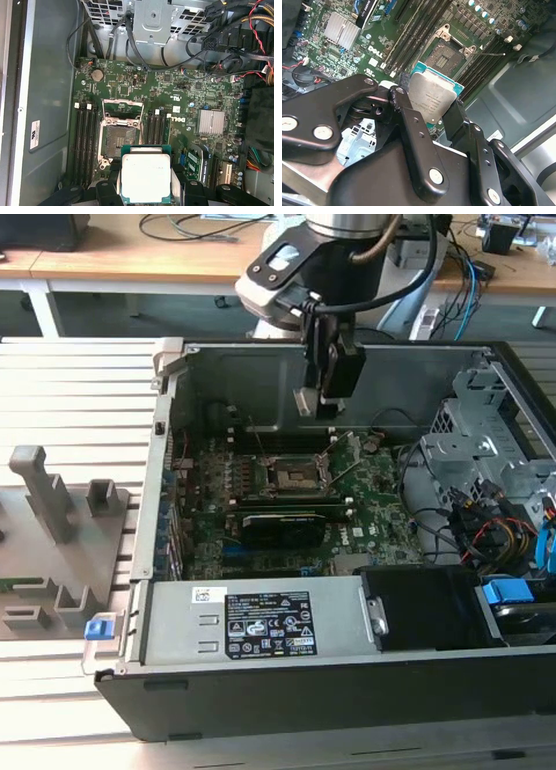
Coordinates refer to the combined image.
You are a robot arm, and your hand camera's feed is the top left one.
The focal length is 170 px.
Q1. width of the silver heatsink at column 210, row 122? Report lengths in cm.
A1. 4.8

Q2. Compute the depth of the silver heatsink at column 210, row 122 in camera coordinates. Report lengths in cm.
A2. 30.4

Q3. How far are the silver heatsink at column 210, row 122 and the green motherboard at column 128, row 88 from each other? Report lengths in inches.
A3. 6.3

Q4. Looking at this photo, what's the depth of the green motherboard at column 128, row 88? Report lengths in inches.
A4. 12.1

